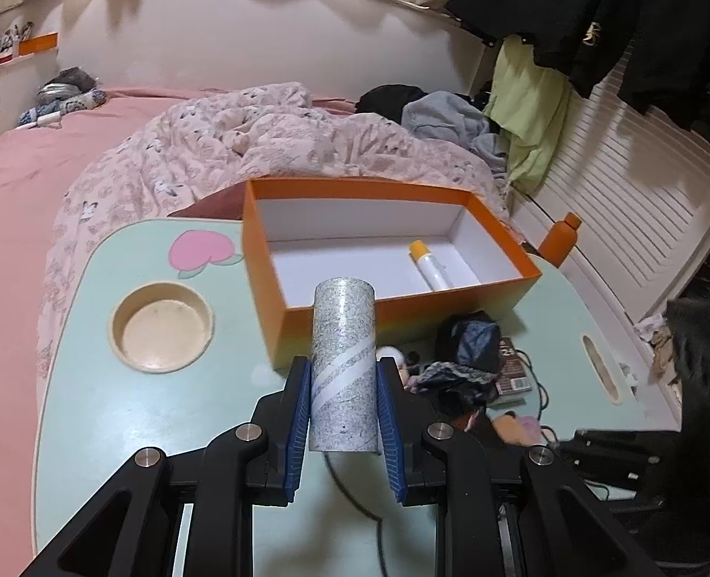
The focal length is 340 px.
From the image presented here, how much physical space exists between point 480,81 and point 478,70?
2.32 inches

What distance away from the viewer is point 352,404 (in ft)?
0.337

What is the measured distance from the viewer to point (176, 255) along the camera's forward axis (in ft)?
0.820

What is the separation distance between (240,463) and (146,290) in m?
0.207

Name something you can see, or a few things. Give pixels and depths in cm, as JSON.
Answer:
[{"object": "grey speckled cardboard tube", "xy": [343, 368], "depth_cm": 10.7}, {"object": "yellow-capped tube", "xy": [428, 267], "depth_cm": 31.2}, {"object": "orange box", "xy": [397, 308], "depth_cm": 20.4}, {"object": "mint-green table", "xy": [86, 409], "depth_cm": 14.7}]

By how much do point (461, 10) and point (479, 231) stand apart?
1098 millimetres

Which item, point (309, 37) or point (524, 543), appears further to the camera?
point (309, 37)

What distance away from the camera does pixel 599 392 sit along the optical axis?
0.965 ft

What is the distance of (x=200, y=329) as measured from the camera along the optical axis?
0.217m

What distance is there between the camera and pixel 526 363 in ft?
0.952

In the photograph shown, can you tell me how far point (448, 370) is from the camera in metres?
0.222

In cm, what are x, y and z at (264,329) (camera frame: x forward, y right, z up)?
(21.8, -6.0, -2.8)

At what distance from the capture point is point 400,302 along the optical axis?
200 mm

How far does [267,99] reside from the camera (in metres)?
0.934

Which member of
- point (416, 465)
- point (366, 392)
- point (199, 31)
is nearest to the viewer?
point (416, 465)

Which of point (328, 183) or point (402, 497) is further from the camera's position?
point (328, 183)

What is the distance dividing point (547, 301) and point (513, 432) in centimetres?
24.1

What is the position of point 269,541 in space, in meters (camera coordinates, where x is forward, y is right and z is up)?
(0.139, -0.044, -0.137)
